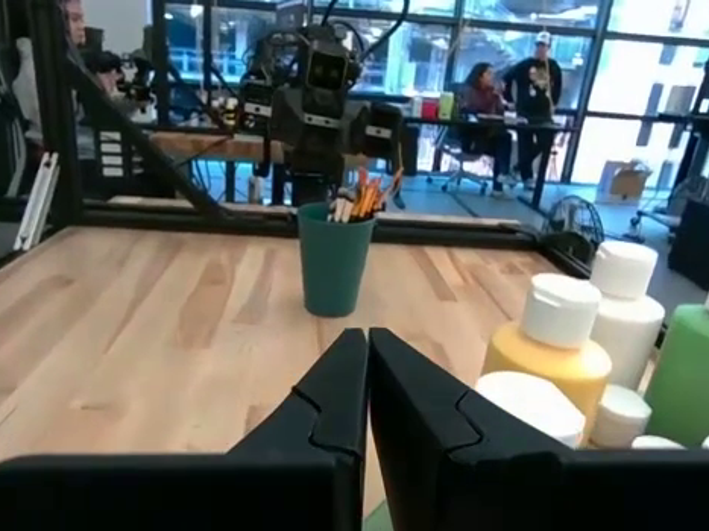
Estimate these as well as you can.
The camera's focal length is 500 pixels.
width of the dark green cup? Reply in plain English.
Just about 2.5 in.

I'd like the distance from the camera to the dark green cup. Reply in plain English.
Depth: 18.9 in.

